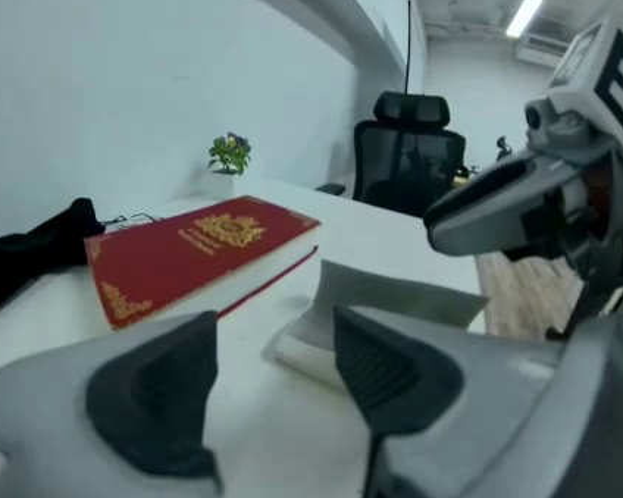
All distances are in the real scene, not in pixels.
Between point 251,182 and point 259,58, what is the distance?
36.8 centimetres

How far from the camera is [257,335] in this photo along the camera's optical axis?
196mm

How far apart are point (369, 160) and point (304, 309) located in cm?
93.3

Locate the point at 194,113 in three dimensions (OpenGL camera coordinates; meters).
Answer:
(-0.253, 0.296, -0.383)

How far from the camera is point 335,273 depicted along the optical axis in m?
0.224

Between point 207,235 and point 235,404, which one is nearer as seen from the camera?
point 235,404

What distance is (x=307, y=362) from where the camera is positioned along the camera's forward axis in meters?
0.169

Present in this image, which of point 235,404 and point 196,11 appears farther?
point 196,11

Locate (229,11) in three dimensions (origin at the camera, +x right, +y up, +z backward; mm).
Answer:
(-171, 565, -316)

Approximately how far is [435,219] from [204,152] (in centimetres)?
49.1

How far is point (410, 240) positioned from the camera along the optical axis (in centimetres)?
40.2

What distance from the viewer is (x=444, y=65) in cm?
290.2

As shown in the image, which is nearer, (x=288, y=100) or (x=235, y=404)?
(x=235, y=404)

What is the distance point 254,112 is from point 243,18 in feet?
0.865

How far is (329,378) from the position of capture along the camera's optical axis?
0.164m

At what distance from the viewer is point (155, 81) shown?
10.84 inches

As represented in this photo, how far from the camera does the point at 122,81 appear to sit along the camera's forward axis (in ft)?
0.742

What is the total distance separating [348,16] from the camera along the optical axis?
2.090ft

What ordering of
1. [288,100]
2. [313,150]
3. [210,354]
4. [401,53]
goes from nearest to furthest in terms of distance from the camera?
[210,354] < [288,100] < [313,150] < [401,53]

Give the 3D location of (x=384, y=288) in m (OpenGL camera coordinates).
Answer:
(0.070, -0.039, -0.217)

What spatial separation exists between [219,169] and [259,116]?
0.246m

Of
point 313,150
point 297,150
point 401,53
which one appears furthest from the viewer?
point 401,53

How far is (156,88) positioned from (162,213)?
255mm
